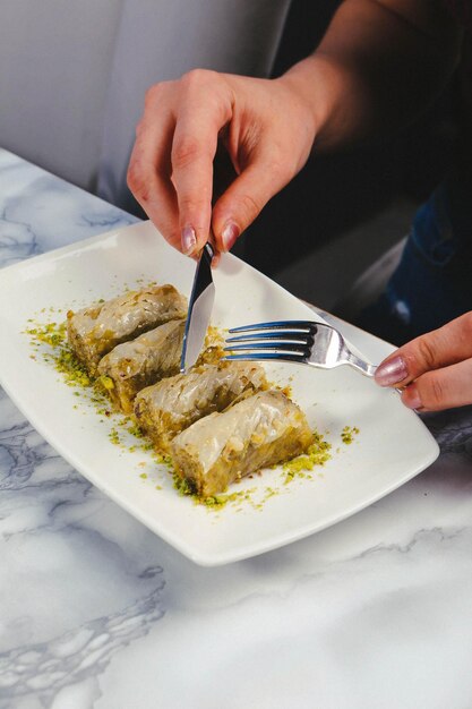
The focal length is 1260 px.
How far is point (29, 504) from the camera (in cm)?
68.5
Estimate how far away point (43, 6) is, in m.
1.08
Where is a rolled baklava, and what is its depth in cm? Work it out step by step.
Location: (240, 442)
Edges: (176, 468), (303, 413)
Size in the image = √((303 - 176)² + (468 - 413)²) = 138 px
Actual size ≈ 7.5 cm
Depth = focal length × actual size / size in the image = 1260 × 7.5 / 138 = 68.5 cm
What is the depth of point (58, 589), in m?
0.64
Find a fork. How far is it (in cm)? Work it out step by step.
Location: (294, 344)
Edges: (226, 338), (376, 367)
Size in the image = √((376 - 226)² + (367 - 338)²) = 153 px
Actual size ≈ 8.7 cm
Depth = focal length × actual size / size in the image = 1260 × 8.7 / 153 = 71.6 cm
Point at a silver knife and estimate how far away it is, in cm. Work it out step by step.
Location: (198, 309)
Edges: (186, 370), (209, 244)
Size in the image = √((209 - 186)² + (370 - 244)²) = 128 px
Actual size ≈ 7.7 cm
Depth = focal length × actual size / size in the image = 1260 × 7.7 / 128 = 75.8 cm
